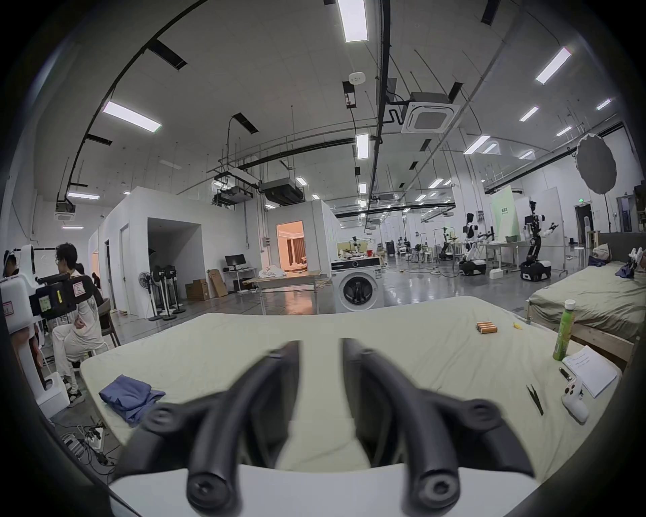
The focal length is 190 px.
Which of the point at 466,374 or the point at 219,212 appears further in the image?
the point at 219,212

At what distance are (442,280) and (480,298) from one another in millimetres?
1779

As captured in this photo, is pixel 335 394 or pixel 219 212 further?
pixel 219 212

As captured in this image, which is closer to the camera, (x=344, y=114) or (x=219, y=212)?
(x=344, y=114)

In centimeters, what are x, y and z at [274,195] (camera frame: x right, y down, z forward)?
(-173.7, -225.0, 638.6)

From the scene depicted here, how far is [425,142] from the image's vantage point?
21.628 ft

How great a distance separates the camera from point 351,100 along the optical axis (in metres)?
4.354

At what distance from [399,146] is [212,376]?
30.316ft

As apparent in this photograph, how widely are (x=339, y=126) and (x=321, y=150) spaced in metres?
1.751

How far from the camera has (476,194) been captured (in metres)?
5.305

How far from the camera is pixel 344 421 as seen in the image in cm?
33.0

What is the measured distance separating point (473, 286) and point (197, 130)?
8.474m

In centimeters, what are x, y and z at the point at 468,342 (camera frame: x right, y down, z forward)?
(52.9, 30.5, 52.2)

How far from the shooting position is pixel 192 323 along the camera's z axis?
110.0 cm

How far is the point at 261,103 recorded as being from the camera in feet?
13.179

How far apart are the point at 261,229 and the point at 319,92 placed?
5231mm

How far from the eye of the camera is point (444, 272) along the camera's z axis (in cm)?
490.9

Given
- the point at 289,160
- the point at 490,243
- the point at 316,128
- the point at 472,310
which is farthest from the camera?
the point at 289,160

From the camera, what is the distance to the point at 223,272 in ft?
19.290

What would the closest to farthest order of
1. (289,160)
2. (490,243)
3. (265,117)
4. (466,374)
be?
(466,374), (490,243), (265,117), (289,160)

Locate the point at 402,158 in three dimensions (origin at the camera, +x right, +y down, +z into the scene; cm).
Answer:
(388.0, -494.3, 805.8)

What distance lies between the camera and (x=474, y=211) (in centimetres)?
537.8

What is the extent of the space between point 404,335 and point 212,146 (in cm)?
782.3
